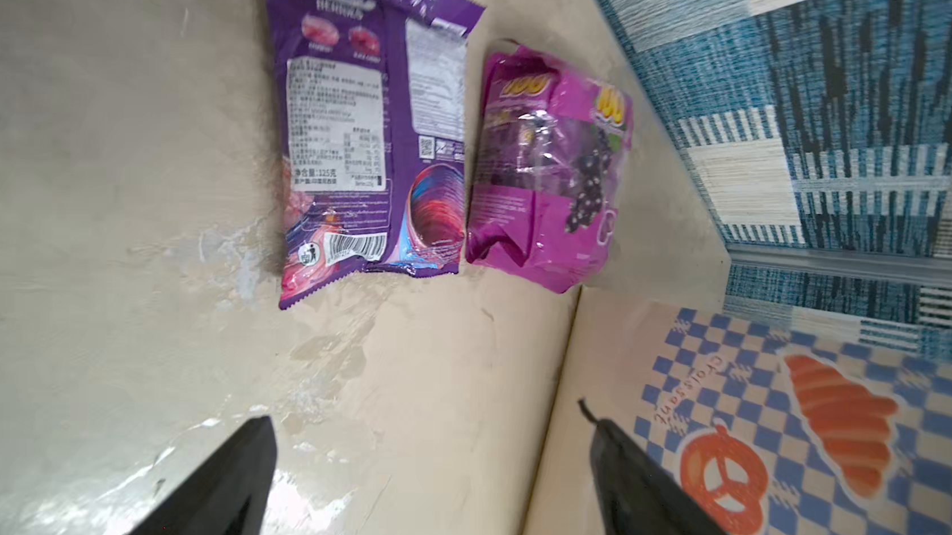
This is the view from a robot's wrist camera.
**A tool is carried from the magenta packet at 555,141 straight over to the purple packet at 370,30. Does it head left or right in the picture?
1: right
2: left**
2

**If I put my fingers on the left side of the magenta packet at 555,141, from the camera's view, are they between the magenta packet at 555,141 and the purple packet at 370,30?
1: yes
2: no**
1

